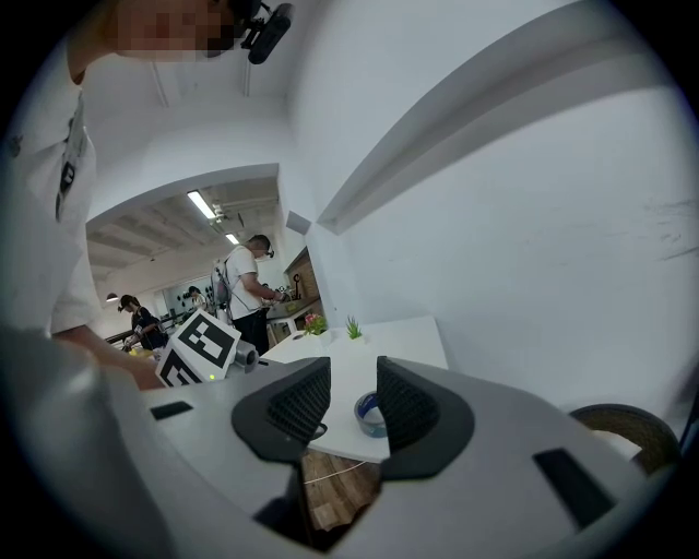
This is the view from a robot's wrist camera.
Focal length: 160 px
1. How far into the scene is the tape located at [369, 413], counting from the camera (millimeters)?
~291 millimetres
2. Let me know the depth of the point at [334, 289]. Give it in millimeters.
~1312 millimetres
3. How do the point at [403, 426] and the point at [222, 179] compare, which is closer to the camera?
The point at [403, 426]
